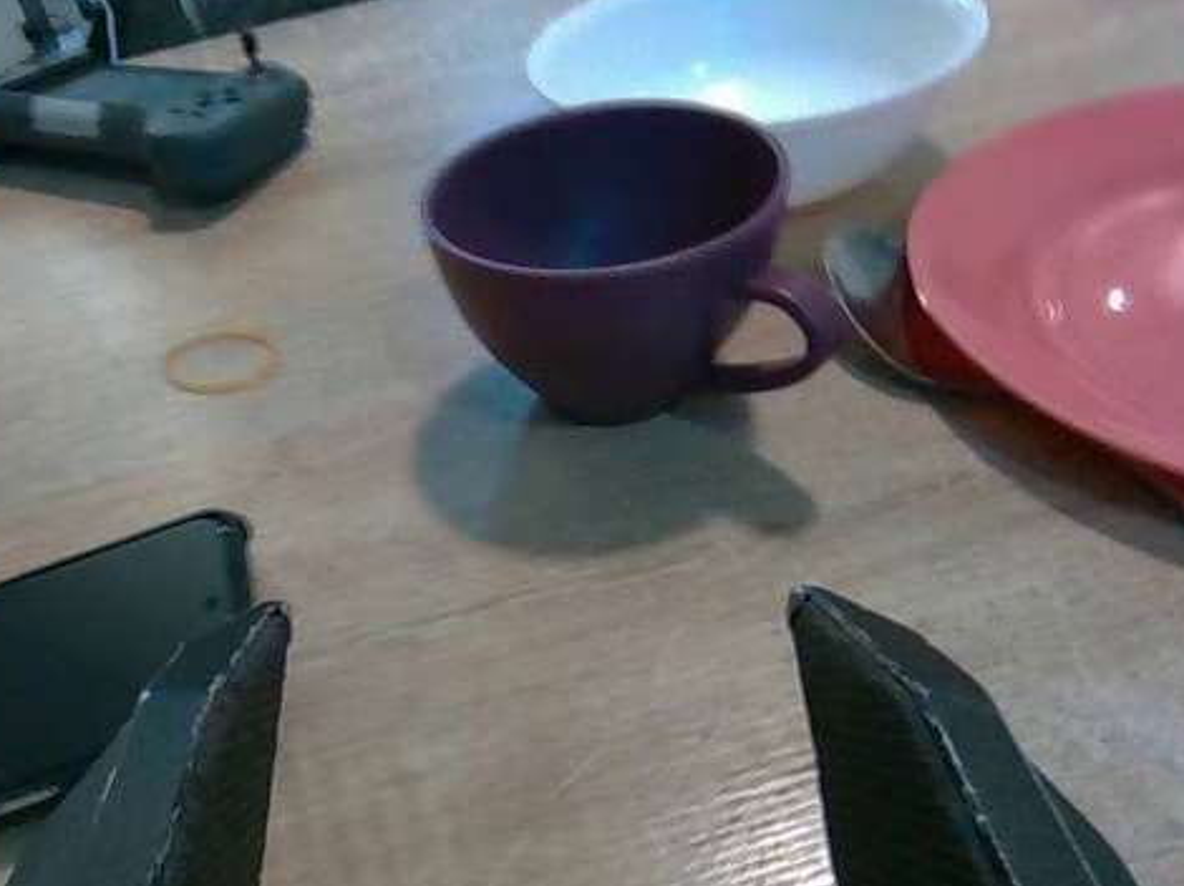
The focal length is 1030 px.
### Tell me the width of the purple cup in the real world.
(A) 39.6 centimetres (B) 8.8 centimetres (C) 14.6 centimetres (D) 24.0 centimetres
B

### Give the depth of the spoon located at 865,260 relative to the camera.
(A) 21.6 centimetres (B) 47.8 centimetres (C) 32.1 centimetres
C

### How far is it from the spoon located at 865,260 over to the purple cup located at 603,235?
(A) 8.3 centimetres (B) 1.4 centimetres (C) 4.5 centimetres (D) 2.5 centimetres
A

